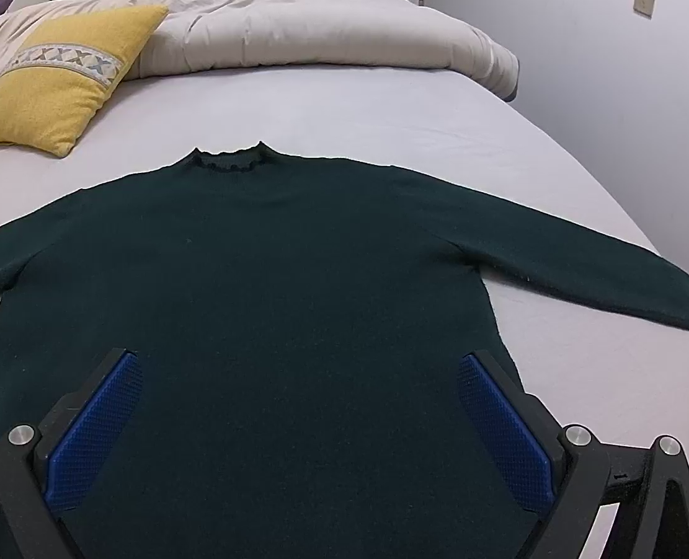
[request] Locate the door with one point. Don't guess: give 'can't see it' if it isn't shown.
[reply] can't see it
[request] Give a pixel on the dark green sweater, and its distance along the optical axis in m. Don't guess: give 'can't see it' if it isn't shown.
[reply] (261, 293), 0.343 m
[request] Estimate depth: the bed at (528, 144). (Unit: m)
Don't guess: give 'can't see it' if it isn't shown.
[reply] 0.594
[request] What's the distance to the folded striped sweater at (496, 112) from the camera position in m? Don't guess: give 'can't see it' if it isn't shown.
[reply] can't see it
